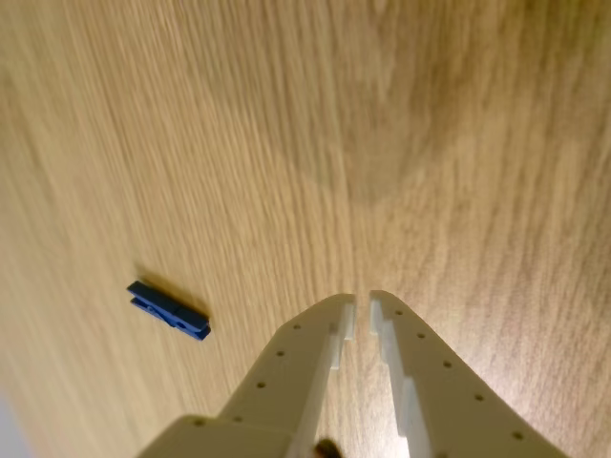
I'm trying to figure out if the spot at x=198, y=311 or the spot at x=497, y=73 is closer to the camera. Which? The spot at x=497, y=73
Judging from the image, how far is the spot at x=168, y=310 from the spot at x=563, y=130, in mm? 198 mm
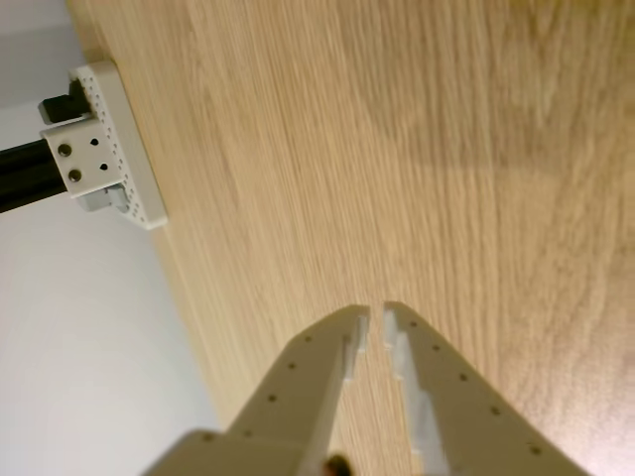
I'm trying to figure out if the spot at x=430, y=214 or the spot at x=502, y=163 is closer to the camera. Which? The spot at x=502, y=163
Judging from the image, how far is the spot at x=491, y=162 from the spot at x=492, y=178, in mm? 5 mm
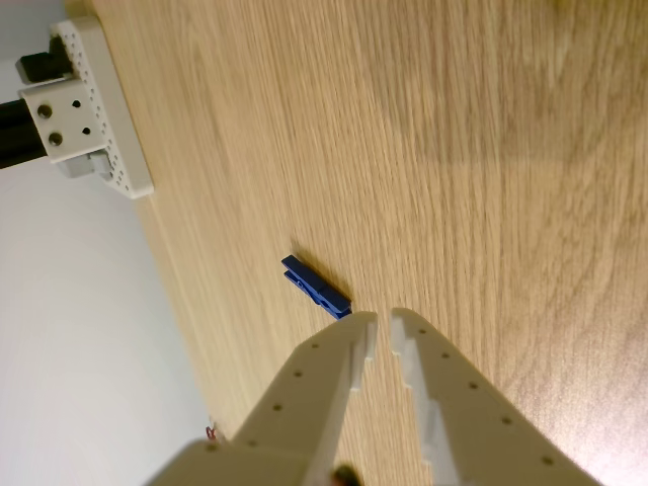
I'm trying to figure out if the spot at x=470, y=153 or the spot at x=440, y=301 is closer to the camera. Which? The spot at x=470, y=153
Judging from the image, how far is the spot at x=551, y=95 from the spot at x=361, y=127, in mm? 74 mm
